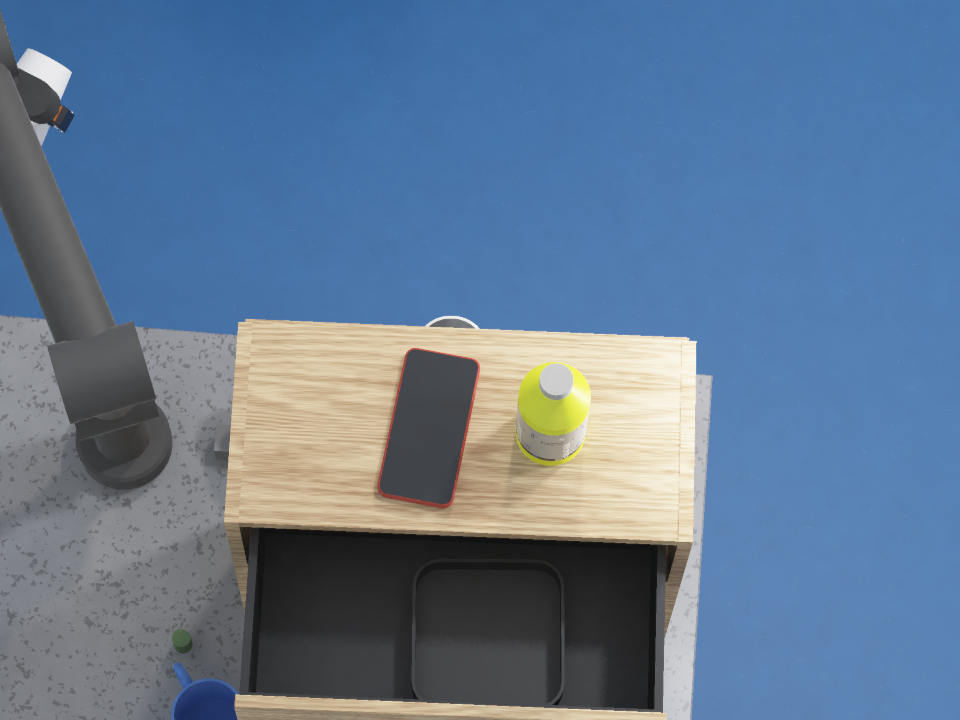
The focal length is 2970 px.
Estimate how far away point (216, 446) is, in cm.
333.0
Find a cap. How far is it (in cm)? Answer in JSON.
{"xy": [182, 641], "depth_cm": 325.6}
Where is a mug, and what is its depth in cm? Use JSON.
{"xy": [203, 698], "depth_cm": 325.1}
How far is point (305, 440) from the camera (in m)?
2.765
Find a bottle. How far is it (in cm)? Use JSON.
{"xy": [552, 413], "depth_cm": 265.1}
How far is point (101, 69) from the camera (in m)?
4.513
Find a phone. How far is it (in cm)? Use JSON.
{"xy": [428, 428], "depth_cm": 276.2}
